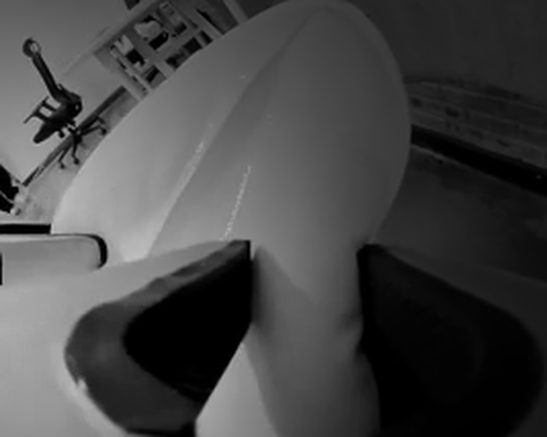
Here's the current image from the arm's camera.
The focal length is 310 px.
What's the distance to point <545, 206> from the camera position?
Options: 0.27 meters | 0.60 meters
0.60 meters
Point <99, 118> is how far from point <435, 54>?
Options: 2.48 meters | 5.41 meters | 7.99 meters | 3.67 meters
3.67 meters
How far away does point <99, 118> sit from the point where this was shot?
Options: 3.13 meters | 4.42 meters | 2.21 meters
3.13 meters
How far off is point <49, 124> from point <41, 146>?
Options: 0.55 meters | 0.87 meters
0.87 meters
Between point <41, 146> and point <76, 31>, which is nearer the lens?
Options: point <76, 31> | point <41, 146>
point <76, 31>
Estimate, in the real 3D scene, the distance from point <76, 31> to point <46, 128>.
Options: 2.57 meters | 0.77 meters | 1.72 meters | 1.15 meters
1.15 meters
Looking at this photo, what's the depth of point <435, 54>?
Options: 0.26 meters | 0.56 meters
0.26 meters
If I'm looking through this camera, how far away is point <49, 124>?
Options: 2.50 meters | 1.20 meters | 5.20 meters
2.50 meters
